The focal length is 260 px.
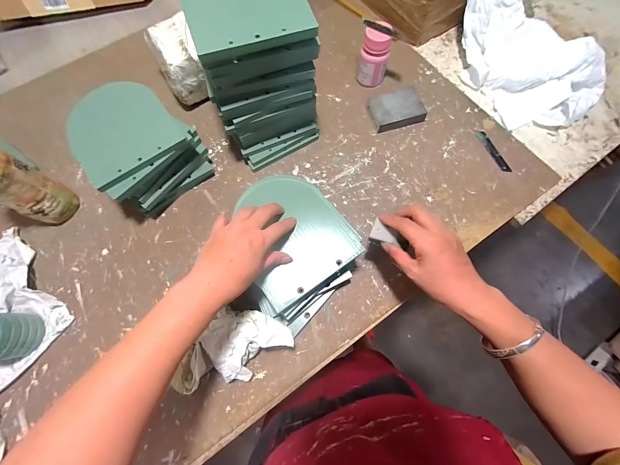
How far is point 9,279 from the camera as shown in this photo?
41.8cm

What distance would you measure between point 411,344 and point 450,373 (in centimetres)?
19.3

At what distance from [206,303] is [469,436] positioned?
0.803 feet

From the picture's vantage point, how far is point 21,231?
0.474 m

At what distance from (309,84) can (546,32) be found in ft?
1.758

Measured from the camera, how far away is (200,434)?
37.8 cm

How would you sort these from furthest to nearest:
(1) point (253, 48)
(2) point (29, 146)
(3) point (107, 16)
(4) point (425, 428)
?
1. (3) point (107, 16)
2. (2) point (29, 146)
3. (1) point (253, 48)
4. (4) point (425, 428)

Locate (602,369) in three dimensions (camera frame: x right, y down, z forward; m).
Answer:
(1.258, 0.588, 1.130)

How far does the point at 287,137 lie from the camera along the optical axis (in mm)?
490

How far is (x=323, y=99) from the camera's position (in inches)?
21.71

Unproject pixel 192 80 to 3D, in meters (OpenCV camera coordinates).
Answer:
(-0.224, -0.289, 0.499)

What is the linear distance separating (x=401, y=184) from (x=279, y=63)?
0.289 metres

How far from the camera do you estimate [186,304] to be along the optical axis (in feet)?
0.821

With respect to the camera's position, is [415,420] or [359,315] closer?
[415,420]

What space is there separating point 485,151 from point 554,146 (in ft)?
0.493

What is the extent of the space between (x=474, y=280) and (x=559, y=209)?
1.500 metres

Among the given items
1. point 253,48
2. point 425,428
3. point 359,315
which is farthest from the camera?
point 359,315

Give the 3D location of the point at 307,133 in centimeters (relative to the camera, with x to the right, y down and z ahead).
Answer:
(-0.5, -18.9, 50.0)

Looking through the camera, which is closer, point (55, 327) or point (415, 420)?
point (415, 420)

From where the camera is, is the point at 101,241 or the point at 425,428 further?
the point at 101,241

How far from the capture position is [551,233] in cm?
131.8

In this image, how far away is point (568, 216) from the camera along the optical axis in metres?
1.325

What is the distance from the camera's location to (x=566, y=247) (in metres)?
1.288
